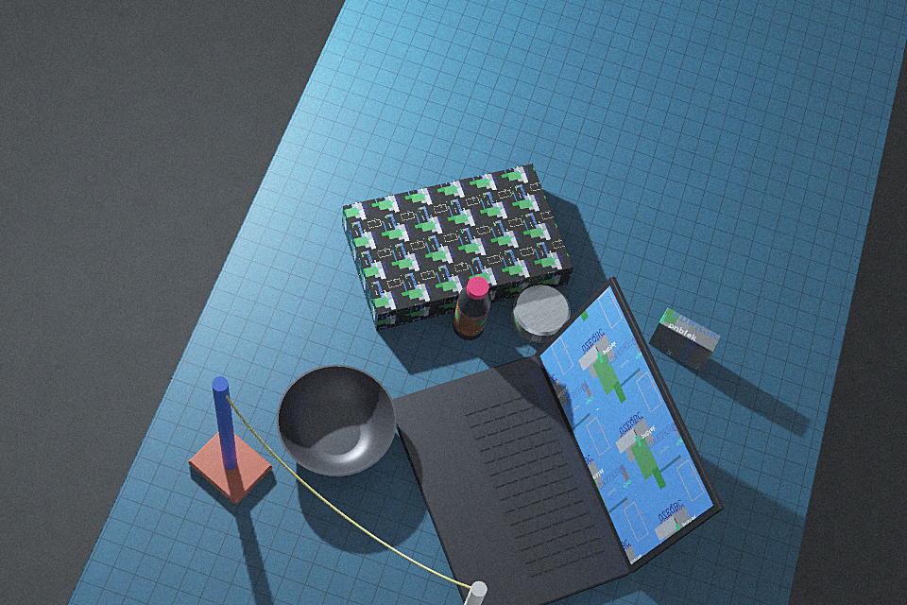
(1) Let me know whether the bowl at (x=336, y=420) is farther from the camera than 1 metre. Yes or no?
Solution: Yes
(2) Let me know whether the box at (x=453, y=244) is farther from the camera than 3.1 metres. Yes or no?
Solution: No
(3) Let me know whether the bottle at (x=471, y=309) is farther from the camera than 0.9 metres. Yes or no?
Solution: Yes
